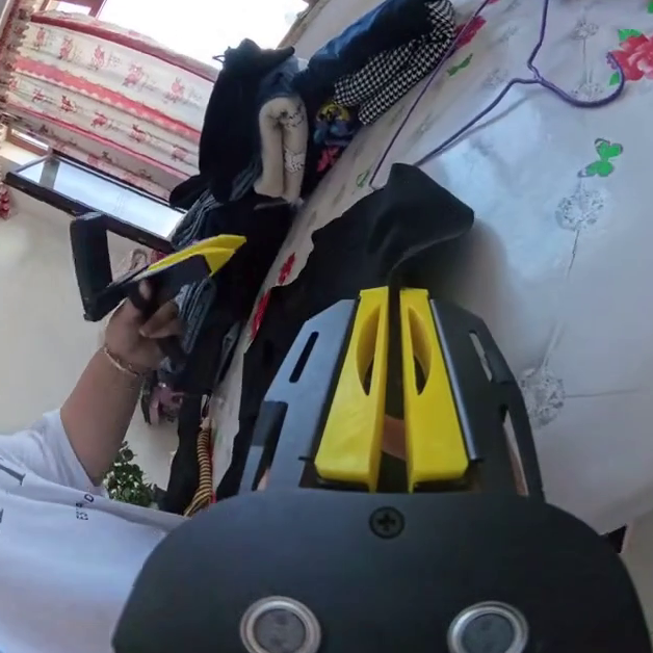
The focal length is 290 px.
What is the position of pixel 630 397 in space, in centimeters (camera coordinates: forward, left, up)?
(8.5, -13.9, -3.9)

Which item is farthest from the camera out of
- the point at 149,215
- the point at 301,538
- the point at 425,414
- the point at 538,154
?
the point at 149,215

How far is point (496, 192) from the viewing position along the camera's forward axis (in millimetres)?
194

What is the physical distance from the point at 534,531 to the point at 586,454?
0.350ft

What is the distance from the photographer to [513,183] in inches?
7.12

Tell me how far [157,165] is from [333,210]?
1.725 m

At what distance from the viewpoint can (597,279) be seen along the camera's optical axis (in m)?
0.112

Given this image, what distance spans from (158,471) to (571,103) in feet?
6.325

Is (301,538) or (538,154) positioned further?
(538,154)

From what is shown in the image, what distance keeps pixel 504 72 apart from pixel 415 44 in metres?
0.258

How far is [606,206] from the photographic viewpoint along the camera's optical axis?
110 mm

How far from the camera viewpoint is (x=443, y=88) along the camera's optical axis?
320 mm

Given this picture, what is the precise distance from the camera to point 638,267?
0.090 m

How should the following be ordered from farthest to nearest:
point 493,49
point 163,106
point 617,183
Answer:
point 163,106 → point 493,49 → point 617,183

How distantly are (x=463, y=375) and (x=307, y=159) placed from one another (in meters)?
0.751

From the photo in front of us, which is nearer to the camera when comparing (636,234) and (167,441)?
(636,234)

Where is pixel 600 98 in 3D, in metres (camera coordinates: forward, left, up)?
(0.109, -0.203, 0.174)

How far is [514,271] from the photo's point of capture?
16.5 cm

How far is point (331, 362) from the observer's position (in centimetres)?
8.8

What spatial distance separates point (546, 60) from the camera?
15.8 centimetres

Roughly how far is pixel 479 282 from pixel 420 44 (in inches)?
19.92

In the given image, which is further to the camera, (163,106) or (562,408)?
(163,106)

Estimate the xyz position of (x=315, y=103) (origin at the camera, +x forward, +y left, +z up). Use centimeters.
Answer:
(55.4, 4.5, 50.8)
